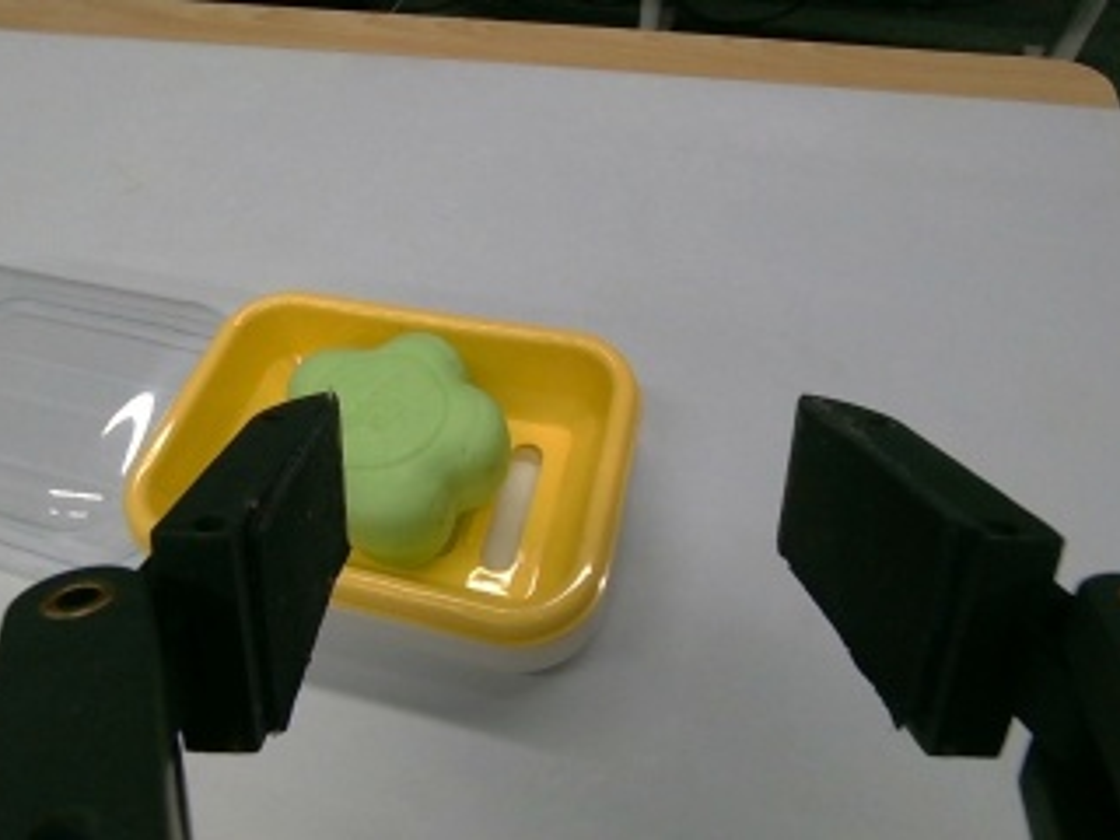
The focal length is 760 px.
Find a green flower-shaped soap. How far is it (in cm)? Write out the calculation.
Pixel: (404, 439)
Edges: (375, 349), (450, 545)
Apparent size = sqrt((450 - 375)^2 + (545 - 349)^2) = 210 px
Real size: about 5.7 cm
Distance = focal length * real size / apparent size = 760 * 5.7 / 210 = 20.6 cm
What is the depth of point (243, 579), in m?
0.069
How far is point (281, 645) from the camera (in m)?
0.076
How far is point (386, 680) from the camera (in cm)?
20.4
